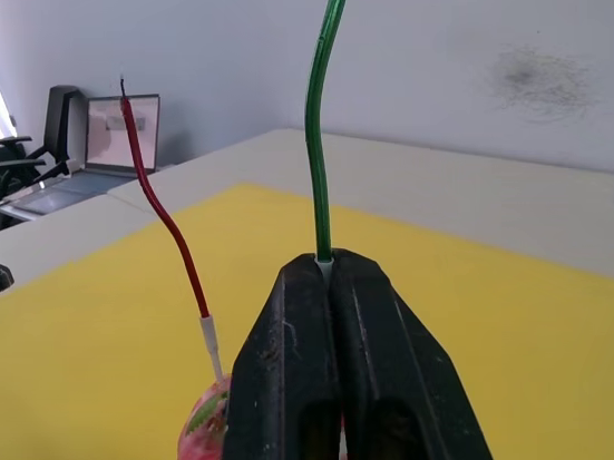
Which has the lower depth value, pixel (486, 59) or pixel (241, 390)?
a. pixel (486, 59)
b. pixel (241, 390)
Answer: b
Please determine how far apart pixel (330, 267) and pixel (354, 358) are.
Answer: 2.7 cm.
Which is nearer to the camera, would you say: pixel (544, 90) or pixel (302, 300)?
a. pixel (302, 300)
b. pixel (544, 90)
Answer: a
How far into the scene is pixel (407, 326), counting from the camera?
a. 11.4 cm
b. 7.1 cm
c. 4.4 cm
d. 18.3 cm
Answer: b
